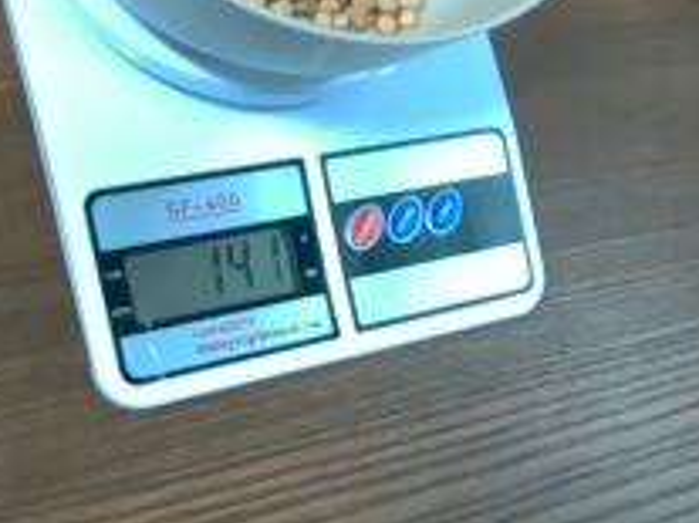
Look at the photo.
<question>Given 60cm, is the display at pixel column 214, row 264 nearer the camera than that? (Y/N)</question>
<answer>Y</answer>
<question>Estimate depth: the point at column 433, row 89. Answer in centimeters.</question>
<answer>35.5cm</answer>
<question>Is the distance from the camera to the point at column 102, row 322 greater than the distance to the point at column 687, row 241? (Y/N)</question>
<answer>N</answer>
